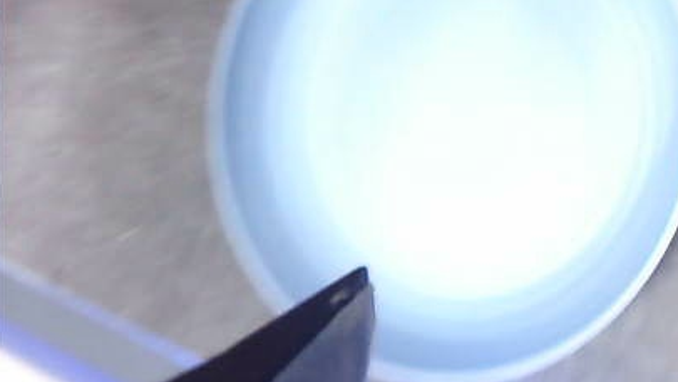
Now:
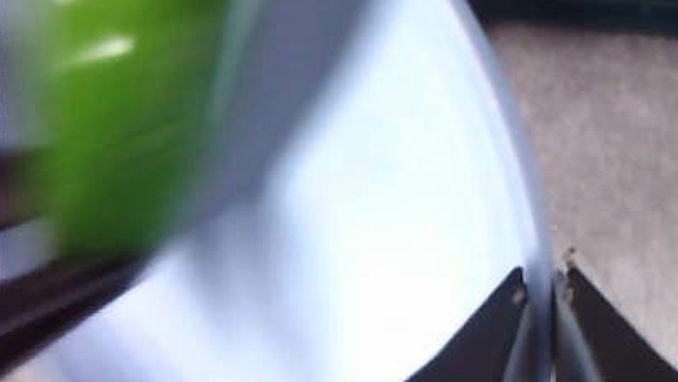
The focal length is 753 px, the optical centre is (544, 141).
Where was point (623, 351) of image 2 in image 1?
on the gripper
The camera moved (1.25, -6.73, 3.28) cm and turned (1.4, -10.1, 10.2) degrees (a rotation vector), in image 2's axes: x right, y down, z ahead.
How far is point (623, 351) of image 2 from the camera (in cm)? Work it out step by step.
Match in image 1: it moves with the camera, so can't triangulate
Depth ≈ 9.8 cm
